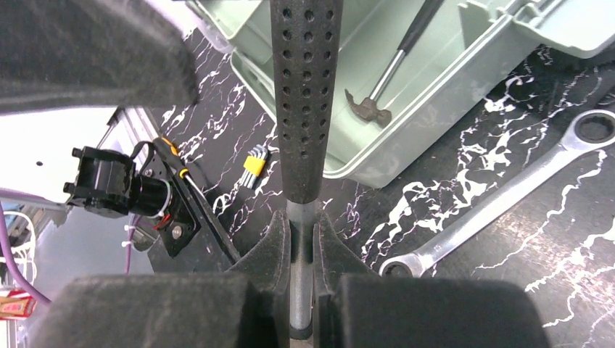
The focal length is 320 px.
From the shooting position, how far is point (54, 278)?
0.654m

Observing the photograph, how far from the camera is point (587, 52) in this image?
0.611ft

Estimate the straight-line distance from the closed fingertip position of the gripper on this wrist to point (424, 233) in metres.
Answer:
0.193

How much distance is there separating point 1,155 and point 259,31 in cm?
31.8

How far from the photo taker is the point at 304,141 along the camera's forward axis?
0.306ft

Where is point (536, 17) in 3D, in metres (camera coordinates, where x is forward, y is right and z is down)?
(0.203, 0.149, -0.104)

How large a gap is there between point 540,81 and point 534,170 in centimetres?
8.7

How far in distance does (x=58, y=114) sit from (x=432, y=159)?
724 millimetres

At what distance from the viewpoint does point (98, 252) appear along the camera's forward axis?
0.589 meters

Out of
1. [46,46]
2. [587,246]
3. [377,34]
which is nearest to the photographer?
[46,46]

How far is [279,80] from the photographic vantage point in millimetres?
77

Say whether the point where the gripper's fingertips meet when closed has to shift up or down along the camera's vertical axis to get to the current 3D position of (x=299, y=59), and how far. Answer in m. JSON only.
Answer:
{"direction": "up", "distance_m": 0.044}

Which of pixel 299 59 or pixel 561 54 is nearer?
pixel 299 59

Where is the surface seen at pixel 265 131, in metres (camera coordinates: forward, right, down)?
(0.445, -0.060, -0.065)

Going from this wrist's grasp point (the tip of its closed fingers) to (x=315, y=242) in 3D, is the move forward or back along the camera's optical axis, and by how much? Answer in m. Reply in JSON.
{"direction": "back", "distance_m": 0.045}

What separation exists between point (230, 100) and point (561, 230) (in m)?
0.448

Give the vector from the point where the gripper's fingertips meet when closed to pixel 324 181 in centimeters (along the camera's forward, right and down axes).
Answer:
(22.4, 2.7, -1.2)

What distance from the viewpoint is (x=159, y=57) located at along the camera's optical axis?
54 mm

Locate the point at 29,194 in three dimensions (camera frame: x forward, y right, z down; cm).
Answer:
(36.3, -32.6, 2.0)

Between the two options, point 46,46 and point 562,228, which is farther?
point 562,228

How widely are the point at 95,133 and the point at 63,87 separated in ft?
2.540

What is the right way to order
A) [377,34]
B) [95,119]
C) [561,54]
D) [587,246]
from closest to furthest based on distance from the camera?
[587,246] → [561,54] → [377,34] → [95,119]

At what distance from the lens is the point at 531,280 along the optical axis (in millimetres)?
246

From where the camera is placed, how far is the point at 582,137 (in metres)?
0.249

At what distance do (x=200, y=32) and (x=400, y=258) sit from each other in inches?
22.38

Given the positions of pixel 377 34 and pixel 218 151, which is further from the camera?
pixel 218 151

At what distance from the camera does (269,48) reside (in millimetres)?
286
